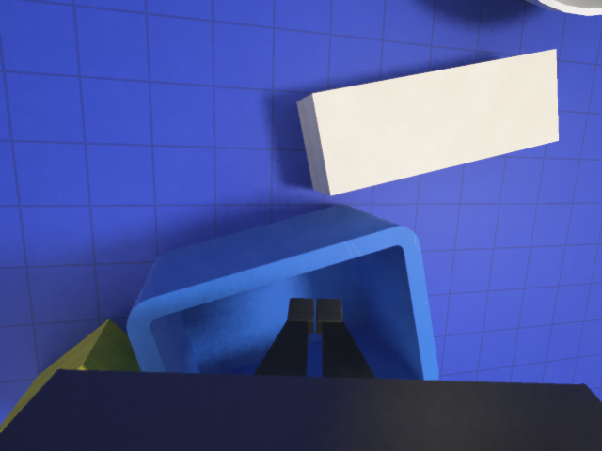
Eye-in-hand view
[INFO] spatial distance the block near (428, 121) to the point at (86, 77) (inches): 6
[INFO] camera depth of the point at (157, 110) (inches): 7
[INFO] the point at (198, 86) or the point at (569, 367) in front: point at (198, 86)
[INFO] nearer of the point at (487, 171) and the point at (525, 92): point at (525, 92)
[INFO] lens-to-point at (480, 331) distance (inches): 10
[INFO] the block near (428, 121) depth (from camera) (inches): 7
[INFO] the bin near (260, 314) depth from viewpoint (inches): 8
